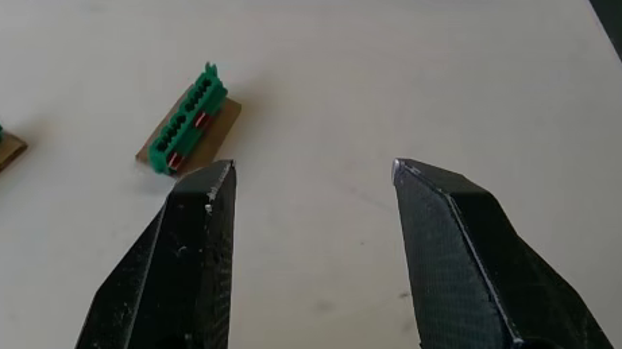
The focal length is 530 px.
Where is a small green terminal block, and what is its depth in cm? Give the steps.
Position in the image: (201, 104)
Endpoints: (155, 170), (219, 79)
Size in pixels = √((219 - 155)² + (170 - 79)²) = 111 px
True size ≈ 4.6 cm
Distance = focal length · true size / size in pixels = 530 · 4.6 / 111 = 22.0 cm
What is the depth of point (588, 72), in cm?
24.3
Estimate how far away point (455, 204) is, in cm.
7.4
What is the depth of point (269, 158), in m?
0.215
